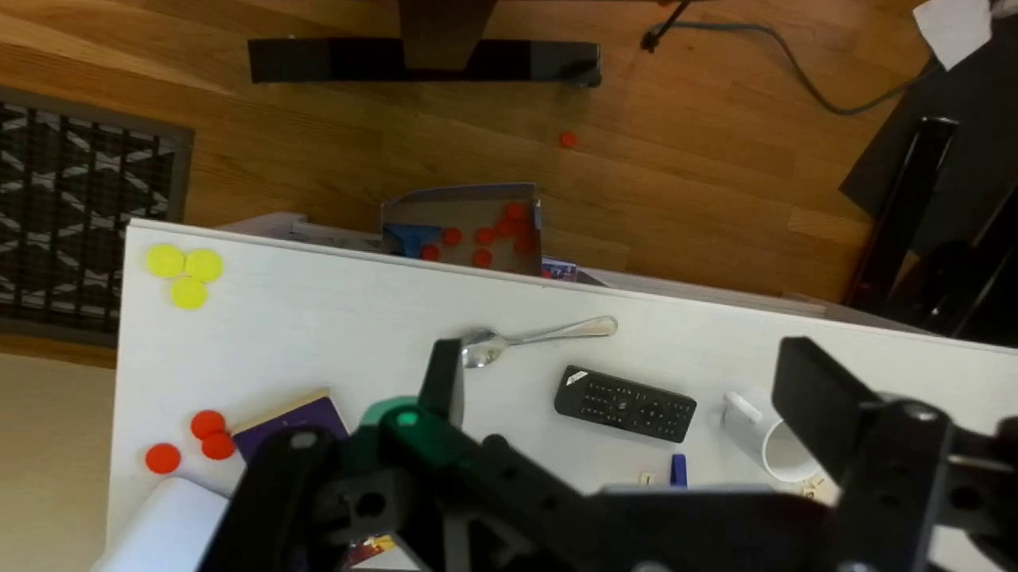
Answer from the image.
<question>Would a 0.1 m slot accommodate the remote widthwise? Yes or no?</question>
<answer>yes</answer>
<question>Sanity check: how long is the remote really (meters)? Leave out the unit.</question>
<answer>0.158</answer>
<question>So how far away from us is the gameboard in this picture (meters)? Leave out the unit.</question>
<answer>0.699</answer>
